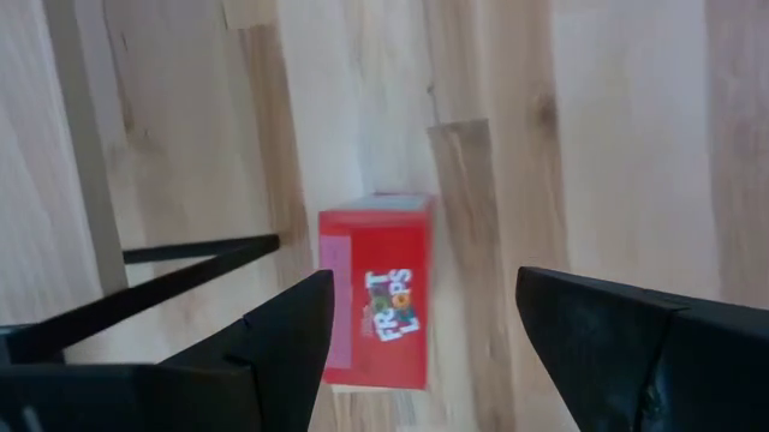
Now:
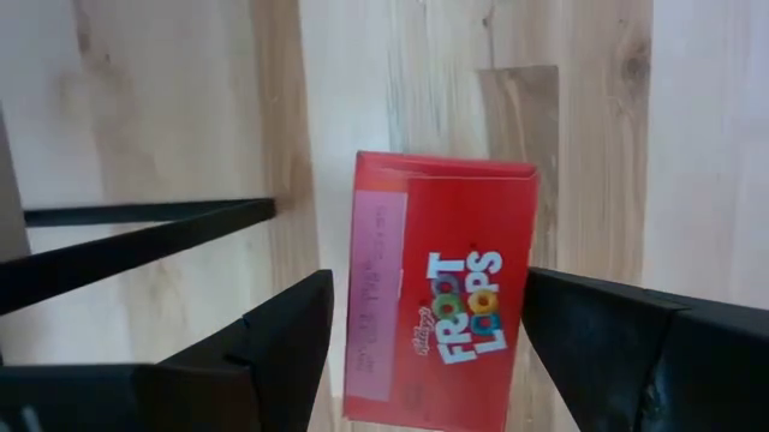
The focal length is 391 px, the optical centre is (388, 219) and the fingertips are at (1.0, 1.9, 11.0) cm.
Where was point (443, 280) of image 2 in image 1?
[376, 288]
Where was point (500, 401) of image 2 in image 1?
[419, 363]
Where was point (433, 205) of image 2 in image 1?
[366, 243]
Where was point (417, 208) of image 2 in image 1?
[357, 245]
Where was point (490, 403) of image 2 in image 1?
[413, 365]
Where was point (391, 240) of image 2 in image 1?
[343, 266]
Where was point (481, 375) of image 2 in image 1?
[405, 347]
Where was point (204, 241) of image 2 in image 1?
[223, 273]
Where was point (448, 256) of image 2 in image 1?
[378, 273]
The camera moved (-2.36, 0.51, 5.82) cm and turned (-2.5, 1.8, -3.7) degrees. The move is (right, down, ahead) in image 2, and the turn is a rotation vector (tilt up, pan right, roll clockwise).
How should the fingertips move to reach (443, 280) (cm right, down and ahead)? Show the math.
In image 1: (376, 288)
Lens distortion: small
Without the rotation = (376, 288) rotated by (2.5, -1.8, 3.7) degrees = (360, 269)
Parallax in x = 360 − 443 = -83 px
Pixels from centre = 360 − 388 = -28 px
Depth = (focal length × move right − pixels from centre × move ahead) / parallax = (391 × (-2.36) − (-28) × 5.82) / (-83) = (-922.76 − (-162.96)) / (-83) = -759.8 / (-83) = 9.2 cm
Right of the camera = (x − centre x) × depth / focal length = (443 − 388) × 9.2 / 391 = 1.3 cm
Down from the camera = (y − centre y) × depth / focal length = (280 − 219) × 9.2 / 391 = 1.4 cm
From the fingertips = (right, down, depth) − fingertips = (1.3, 1.4, 9.2) − (1.0, 1.9, 11.0) = (0.3, -0.5, -1.8) cm
Between the fingers? maybe
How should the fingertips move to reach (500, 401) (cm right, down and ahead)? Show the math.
In image 1: (419, 363)
Lens distortion: small
Without the rotation = (419, 363) rotated by (2.5, -1.8, 3.7) degrees = (398, 345)
Parallax in x = 398 − 500 = -102 px
Pixels from centre = 398 − 388 = 10 px
Depth = (focal length × move right − pixels from centre × move ahead) / parallax = (391 × (-2.36) − 10 × 5.82) / (-102) = (-922.76 − 58.2) / (-102) = -980.96 / (-102) = 9.6 cm
Right of the camera = (x − centre x) × depth / focal length = (500 − 388) × 9.6 / 391 = 2.7 cm
Down from the camera = (y − centre y) × depth / focal length = (401 − 219) × 9.6 / 391 = 4.5 cm
From the fingertips = (right, down, depth) − fingertips = (2.7, 4.5, 9.6) − (1.0, 1.9, 11.0) = (1.7, 2.6, -1.4) cm
Between the fingers? no
